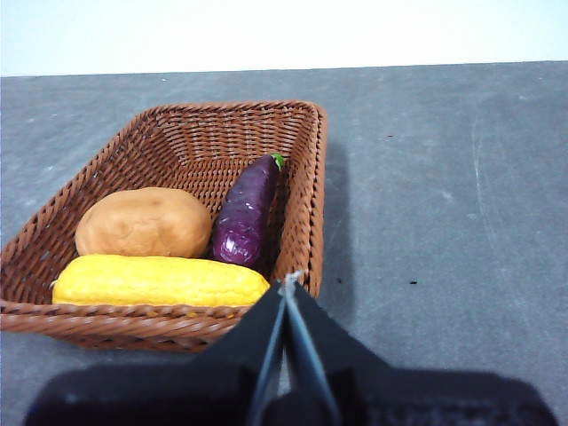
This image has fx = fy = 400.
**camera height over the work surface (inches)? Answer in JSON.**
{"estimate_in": 8.4}

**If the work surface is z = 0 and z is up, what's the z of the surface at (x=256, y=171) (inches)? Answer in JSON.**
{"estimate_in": 1.9}

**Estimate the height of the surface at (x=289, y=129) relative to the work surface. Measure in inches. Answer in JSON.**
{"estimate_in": 1.6}

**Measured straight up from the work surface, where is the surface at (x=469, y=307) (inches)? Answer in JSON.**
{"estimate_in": 0.0}

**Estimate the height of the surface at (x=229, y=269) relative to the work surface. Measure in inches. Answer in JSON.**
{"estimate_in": 1.8}

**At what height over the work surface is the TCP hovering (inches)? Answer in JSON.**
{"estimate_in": 4.5}

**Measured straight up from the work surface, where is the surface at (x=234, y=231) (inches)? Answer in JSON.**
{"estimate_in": 2.0}

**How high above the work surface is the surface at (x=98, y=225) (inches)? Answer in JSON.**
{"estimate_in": 2.5}

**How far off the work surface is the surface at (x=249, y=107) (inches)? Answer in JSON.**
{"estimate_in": 2.4}

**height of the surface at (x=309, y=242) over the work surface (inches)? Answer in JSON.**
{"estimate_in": 2.5}

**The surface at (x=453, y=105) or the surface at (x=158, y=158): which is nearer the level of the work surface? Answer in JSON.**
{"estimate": "surface at (x=453, y=105)"}

